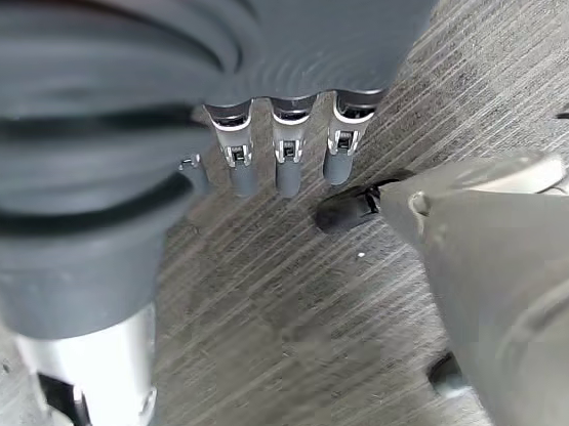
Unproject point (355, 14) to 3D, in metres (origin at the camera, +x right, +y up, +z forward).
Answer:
(0.016, 0.046, 0.079)

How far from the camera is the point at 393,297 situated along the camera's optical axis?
23.84 inches

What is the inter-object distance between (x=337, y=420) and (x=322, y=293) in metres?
0.280

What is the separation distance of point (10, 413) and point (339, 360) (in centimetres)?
95.1

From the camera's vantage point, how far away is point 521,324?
0.531 ft

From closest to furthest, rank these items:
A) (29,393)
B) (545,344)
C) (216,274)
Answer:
(545,344) → (216,274) → (29,393)

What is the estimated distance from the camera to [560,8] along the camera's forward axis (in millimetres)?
520

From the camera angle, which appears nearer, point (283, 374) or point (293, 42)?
point (293, 42)

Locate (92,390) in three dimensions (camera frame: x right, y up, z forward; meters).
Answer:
(-0.040, -0.037, 0.065)

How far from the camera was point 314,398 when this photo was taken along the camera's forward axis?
2.175 feet

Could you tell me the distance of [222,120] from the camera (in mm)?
150

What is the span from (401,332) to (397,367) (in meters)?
0.074

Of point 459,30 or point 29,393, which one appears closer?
point 459,30

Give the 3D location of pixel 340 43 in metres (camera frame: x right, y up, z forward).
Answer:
(0.015, 0.044, 0.088)

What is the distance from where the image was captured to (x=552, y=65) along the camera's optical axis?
1.753ft

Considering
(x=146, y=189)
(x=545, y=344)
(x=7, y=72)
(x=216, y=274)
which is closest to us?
(x=7, y=72)

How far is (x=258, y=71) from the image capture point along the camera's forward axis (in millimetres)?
81

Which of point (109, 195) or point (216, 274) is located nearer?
point (109, 195)

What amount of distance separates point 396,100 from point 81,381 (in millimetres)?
611

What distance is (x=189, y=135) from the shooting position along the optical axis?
2.45 inches

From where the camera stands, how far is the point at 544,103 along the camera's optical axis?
0.545 meters

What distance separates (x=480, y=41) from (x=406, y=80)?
0.118 m

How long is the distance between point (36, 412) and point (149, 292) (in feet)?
3.698
